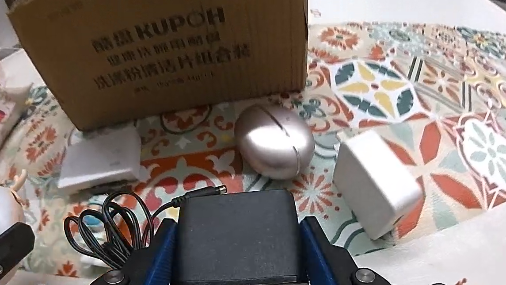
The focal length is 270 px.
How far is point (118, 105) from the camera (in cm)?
22.6
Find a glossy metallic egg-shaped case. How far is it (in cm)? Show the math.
Position in the image: (276, 143)
Edges: (235, 122), (311, 160)
Size in pixels = √((311 - 235)² + (160 - 122)²) = 85 px
Real size ≈ 5.9 cm
Distance = focal length · real size / size in pixels = 270 · 5.9 / 85 = 18.7 cm
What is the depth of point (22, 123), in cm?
29.2
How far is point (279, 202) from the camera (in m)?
0.108
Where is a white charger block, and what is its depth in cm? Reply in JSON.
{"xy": [378, 183], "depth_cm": 12.5}
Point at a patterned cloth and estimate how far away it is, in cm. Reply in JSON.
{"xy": [468, 132], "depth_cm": 18.3}
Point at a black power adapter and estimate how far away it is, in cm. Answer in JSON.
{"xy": [238, 240], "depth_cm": 9.9}
